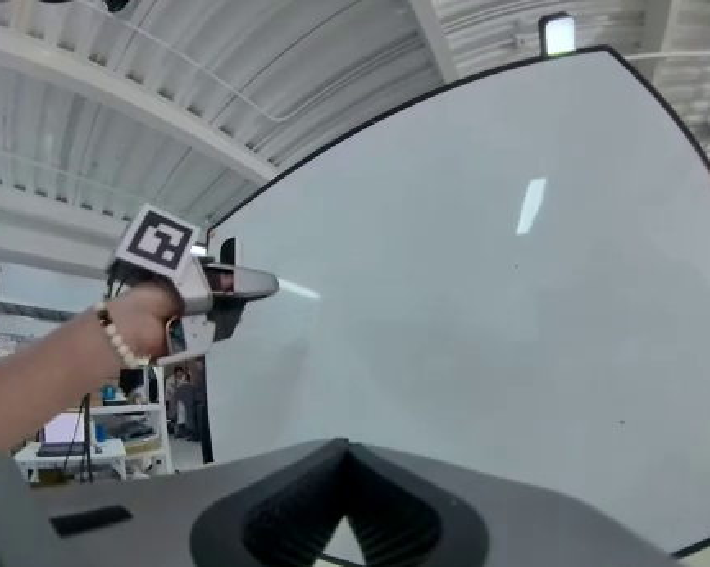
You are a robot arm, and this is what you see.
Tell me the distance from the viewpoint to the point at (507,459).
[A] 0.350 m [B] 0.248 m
[B]

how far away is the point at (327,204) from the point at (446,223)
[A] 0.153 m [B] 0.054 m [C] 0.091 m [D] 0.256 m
[D]

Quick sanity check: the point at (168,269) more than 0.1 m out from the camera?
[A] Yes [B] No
[A]

